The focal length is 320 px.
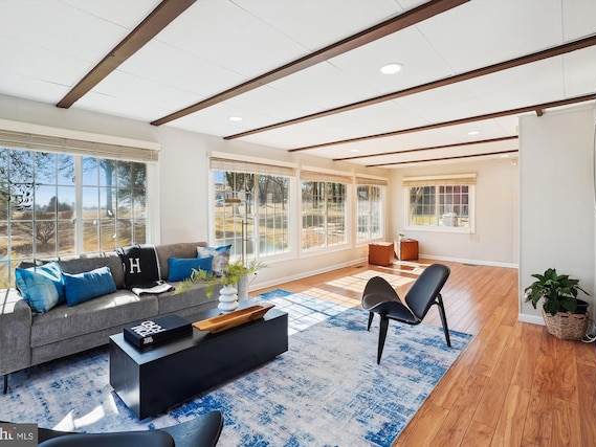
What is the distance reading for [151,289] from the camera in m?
3.27

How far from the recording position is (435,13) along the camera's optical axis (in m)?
1.64

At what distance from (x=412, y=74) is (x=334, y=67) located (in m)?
0.62

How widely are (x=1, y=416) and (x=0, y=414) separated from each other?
0.03 m

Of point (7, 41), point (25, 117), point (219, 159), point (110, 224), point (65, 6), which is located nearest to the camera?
point (65, 6)

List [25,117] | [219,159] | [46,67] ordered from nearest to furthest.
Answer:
[46,67], [25,117], [219,159]

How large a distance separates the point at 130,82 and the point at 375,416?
3.11m

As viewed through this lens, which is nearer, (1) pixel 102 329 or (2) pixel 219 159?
(1) pixel 102 329

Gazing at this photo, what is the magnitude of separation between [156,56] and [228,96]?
0.78 metres

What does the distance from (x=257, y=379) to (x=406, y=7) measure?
8.59 ft

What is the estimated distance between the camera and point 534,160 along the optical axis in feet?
11.4

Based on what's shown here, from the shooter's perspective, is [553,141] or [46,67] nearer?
[46,67]

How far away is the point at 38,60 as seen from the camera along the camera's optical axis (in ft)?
7.50

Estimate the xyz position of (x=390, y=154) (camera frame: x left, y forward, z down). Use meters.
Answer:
(-1.73, 6.02, -1.29)

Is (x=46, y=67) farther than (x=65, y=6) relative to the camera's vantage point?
Yes

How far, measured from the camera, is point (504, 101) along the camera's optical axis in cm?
307

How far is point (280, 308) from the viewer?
416cm

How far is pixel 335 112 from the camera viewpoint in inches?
133

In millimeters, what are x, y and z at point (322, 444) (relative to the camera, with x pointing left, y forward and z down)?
(-136, 1812, 1244)

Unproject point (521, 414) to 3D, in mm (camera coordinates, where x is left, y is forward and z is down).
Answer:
(-1438, 2063, 1228)

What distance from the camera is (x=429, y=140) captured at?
4859 mm

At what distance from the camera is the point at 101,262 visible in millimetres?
3293

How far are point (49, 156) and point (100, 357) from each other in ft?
6.73
